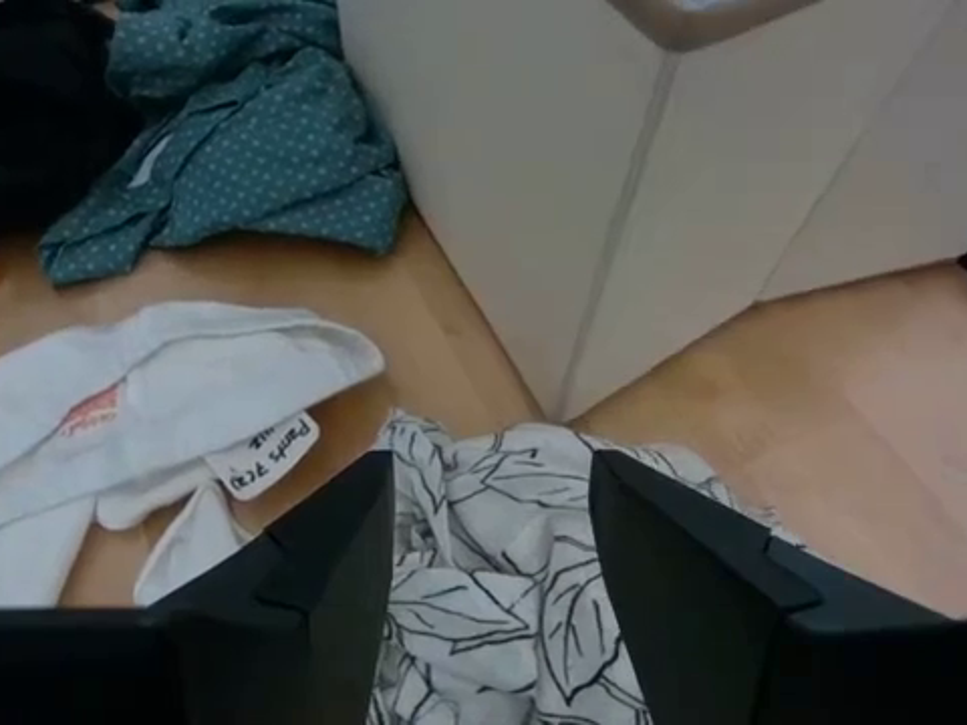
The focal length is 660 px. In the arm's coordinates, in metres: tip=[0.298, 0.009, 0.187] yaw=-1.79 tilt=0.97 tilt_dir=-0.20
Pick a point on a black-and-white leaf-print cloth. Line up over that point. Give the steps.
Black-and-white leaf-print cloth: pixel (502, 653)
Going straight down, the gripper lands at: (471, 657)
Gap right in the image: about 0.011 m
Gap up in the image: about 0.000 m
Image right, in the arm's axes = (cos(yaw), sin(yaw)) = (cos(-1.79), sin(-1.79)) = (-0.217, -0.976)
Image up, in the arm's axes = (-sin(yaw), cos(yaw)) = (0.976, -0.217)
Move = gap right * image right + gap up * image up = 0.011 * (-0.217, -0.976) + 0.000 * (0.976, -0.217) = (-0.002, -0.011) m
Goal = tip + move = (0.298, 0.009) + (-0.002, -0.011) = (0.296, -0.002) m
Length of the move = sqrt((-0.002)^2 + (-0.011)^2) = 0.011 m
Lined up before moving (within 0.02 m)? 0.011 < 0.02, so yes
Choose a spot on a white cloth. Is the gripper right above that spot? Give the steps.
White cloth: pixel (87, 415)
Going straight down, the gripper lands at: (471, 657)
Gap right in the image: about -0.181 m
Gap up in the image: about 0.113 m
Image right, in the arm's axes = (cos(yaw), sin(yaw)) = (cos(-1.79), sin(-1.79)) = (-0.217, -0.976)
Image up, in the arm's axes = (-sin(yaw), cos(yaw)) = (0.976, -0.217)
Move = gap right * image right + gap up * image up = -0.181 * (-0.217, -0.976) + 0.113 * (0.976, -0.217) = (0.150, 0.152) m
Goal = tip + move = (0.298, 0.009) + (0.150, 0.152) = (0.448, 0.161) m
Length of the move = sqrt(0.150^2 + 0.152^2) = 0.214 m
Lined up (within 0.02 m)? 0.214 >= 0.02, so no
